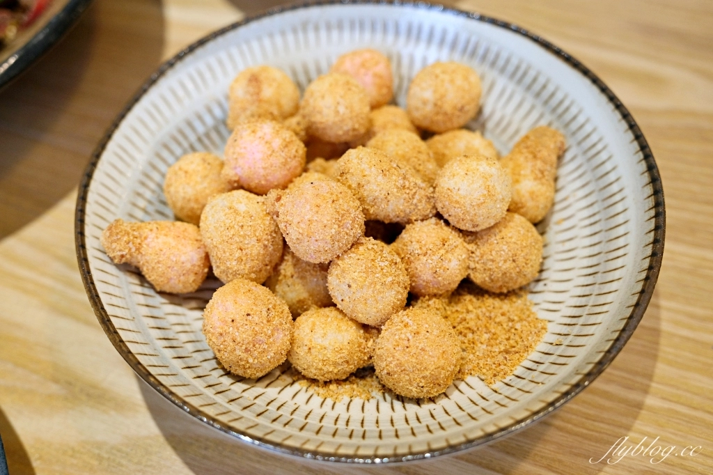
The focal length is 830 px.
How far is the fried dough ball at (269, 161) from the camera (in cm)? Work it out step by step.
Endpoints: (224, 156), (305, 156)
Physical span ~ 3.3 cm
Apparent span = 305 - 224 = 81 px
Depth = focal length * physical span / apparent span = 830 * 3.3 / 81 = 33.8 cm
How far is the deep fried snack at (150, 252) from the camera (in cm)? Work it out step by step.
Endpoints: (106, 253), (208, 257)
Physical span ~ 3.5 cm
Apparent span = sqrt((208 - 106)**2 + (257 - 253)**2) = 102 px
Depth = focal length * physical span / apparent span = 830 * 3.5 / 102 = 28.5 cm
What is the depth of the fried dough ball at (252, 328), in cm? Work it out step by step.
Endpoints: (247, 279), (247, 378)
Physical span ~ 3.2 cm
Apparent span = 378 - 279 = 99 px
Depth = focal length * physical span / apparent span = 830 * 3.2 / 99 = 26.8 cm
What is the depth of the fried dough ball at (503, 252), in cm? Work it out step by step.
Endpoints: (464, 239), (543, 239)
Physical span ~ 2.8 cm
Apparent span = 543 - 464 = 79 px
Depth = focal length * physical span / apparent span = 830 * 2.8 / 79 = 29.4 cm
